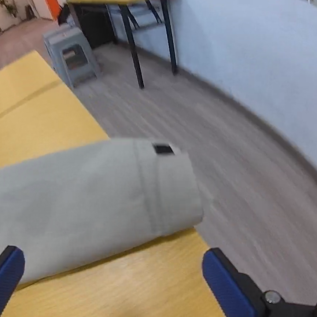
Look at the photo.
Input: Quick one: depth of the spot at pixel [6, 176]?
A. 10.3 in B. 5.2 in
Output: A
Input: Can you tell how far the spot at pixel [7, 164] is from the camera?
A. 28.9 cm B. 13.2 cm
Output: A
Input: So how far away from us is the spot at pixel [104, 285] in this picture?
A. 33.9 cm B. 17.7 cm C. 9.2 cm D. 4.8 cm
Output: B
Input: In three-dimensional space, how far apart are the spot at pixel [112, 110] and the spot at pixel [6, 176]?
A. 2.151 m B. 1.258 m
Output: B
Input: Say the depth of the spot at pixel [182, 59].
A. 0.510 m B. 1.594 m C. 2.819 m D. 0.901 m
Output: B
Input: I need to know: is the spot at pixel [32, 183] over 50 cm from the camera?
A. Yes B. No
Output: B
